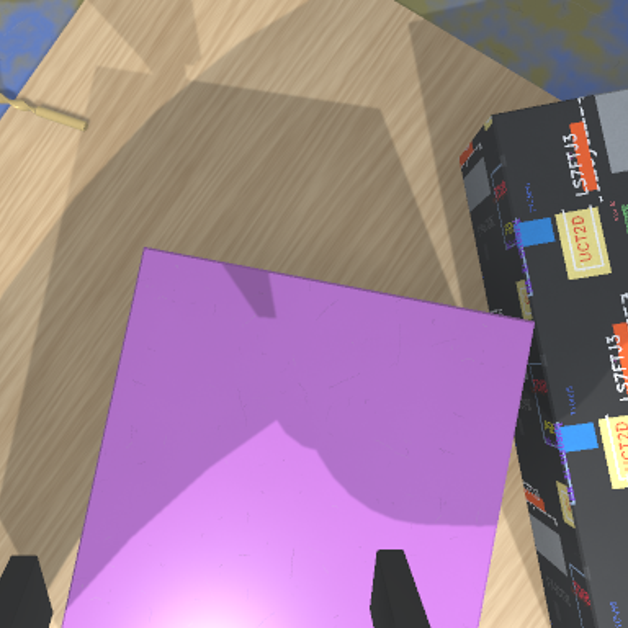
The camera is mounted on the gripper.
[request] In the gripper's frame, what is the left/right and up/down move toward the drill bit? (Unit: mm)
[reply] left: 90 mm, then up: 60 mm
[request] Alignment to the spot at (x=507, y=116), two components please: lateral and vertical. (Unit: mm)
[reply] right: 101 mm, then up: 69 mm
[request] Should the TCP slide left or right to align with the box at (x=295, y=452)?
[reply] right
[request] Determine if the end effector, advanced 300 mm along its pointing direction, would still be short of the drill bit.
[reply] no
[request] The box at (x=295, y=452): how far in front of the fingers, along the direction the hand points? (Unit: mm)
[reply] 58 mm
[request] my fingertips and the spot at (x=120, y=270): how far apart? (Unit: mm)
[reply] 176 mm
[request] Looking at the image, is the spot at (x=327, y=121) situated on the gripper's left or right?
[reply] right
